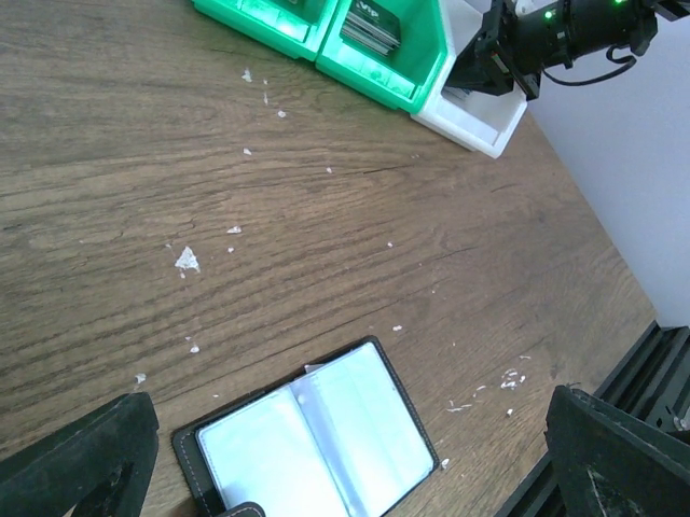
Along the gripper's pointing direction, would the green plastic two-compartment bin at pixel column 291, row 27 lie beyond a 87 cm advance? (Y/N) Answer: N
from the fingertips, is the white plastic bin at pixel column 480, row 121 under 20 cm away
(Y/N) Answer: N
To line the hand up with the green plastic two-compartment bin at pixel column 291, row 27, how far left or right, and how far up or down? Answer: I'd say 5.2 cm left and 10.4 cm up.
